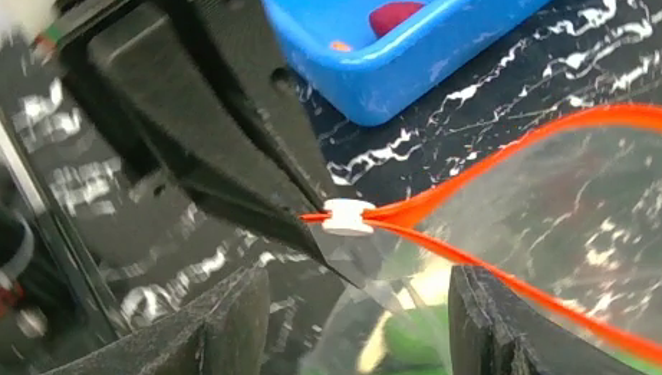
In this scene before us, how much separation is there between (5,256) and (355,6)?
0.382m

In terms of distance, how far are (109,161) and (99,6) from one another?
42.4 centimetres

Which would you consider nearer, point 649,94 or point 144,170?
point 144,170

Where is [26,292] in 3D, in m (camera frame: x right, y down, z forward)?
(-0.239, 0.083, 0.513)

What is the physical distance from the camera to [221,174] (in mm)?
206

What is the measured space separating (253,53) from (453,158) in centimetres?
35.1

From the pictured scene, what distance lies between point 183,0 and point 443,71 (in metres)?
0.388

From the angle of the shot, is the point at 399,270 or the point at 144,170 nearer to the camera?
the point at 399,270

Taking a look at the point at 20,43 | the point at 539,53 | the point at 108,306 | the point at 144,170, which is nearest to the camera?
the point at 144,170

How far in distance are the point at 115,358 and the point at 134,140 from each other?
0.144m

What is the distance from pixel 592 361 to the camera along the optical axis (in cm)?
8.3

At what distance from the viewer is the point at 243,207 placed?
0.230 metres

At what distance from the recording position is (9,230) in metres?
0.494

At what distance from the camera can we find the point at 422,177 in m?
0.519

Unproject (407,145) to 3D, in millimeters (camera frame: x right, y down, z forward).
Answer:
(67, -36, 538)

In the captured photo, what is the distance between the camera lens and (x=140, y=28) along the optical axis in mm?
177

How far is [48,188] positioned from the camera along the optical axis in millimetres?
577

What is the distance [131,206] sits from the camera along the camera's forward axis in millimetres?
552

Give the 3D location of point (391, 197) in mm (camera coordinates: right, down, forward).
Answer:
(51, 8, 513)

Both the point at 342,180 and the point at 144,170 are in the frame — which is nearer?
the point at 144,170

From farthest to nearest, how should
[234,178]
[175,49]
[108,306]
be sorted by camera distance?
1. [108,306]
2. [234,178]
3. [175,49]

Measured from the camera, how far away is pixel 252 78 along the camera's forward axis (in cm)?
20.0
